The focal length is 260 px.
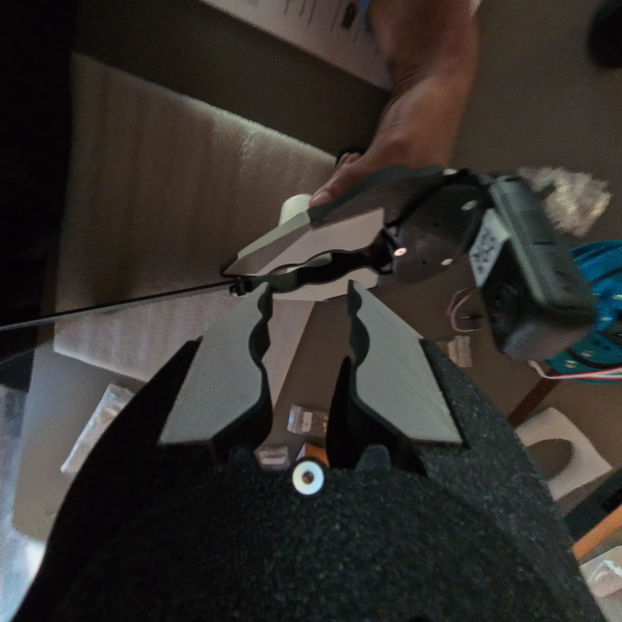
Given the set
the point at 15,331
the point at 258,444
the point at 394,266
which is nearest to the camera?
the point at 258,444

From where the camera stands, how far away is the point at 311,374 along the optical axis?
0.32 metres

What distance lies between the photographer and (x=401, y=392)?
0.241ft

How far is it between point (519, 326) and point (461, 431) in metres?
0.08

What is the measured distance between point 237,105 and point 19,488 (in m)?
0.62

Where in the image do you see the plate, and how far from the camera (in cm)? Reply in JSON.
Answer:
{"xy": [134, 303], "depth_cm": 20.9}

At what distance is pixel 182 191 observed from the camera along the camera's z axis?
261mm

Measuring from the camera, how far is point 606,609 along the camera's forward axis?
0.73 meters

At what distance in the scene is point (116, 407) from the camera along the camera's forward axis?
34.3 cm

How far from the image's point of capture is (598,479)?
0.35m

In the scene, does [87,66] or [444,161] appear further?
[87,66]

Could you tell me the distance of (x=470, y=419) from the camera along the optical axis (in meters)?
0.07

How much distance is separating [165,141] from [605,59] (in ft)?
1.25

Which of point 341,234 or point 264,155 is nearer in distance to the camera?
point 341,234

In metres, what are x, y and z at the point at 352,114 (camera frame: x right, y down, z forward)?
(0.038, -0.179, 0.237)

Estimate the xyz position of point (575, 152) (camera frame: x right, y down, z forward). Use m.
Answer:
(0.243, -0.145, 0.240)

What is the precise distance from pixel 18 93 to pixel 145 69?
98mm

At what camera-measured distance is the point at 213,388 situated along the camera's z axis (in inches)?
2.94
